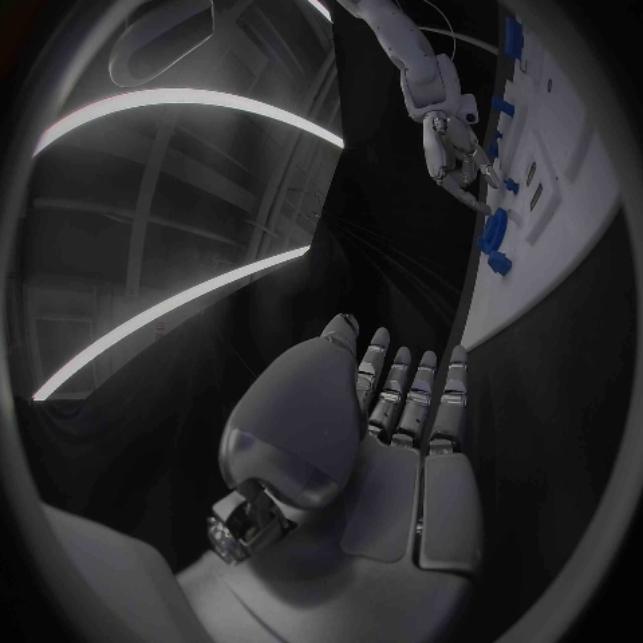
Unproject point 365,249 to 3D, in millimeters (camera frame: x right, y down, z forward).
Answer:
(267, -387, 1173)

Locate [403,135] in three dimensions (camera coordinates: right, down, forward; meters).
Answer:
(0.578, -1.094, 1.011)

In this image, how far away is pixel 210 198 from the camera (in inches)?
66.00

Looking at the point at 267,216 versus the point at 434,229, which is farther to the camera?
the point at 267,216

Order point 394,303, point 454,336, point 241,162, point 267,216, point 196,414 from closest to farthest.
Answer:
point 454,336, point 196,414, point 394,303, point 241,162, point 267,216

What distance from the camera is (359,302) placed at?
1046 mm

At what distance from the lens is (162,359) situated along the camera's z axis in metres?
0.588

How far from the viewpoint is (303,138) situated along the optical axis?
2178 mm

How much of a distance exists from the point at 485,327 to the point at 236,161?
249.5 cm

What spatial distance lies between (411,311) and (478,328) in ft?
2.718

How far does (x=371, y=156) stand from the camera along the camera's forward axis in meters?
1.168

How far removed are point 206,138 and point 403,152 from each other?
1.916 metres

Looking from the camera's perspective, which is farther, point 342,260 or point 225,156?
point 225,156

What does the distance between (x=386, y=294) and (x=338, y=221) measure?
643mm

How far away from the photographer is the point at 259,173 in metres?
2.005

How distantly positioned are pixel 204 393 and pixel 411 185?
4.882 ft

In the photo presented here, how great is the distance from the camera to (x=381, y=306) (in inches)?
39.02

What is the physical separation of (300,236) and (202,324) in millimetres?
2610

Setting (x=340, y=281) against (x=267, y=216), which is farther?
(x=267, y=216)

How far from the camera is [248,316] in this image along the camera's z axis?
3.161 feet

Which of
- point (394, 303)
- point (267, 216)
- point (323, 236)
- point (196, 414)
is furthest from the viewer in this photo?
point (267, 216)

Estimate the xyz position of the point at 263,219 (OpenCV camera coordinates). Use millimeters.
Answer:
(-856, -1152, 2329)

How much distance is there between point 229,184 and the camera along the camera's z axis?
1.774 m
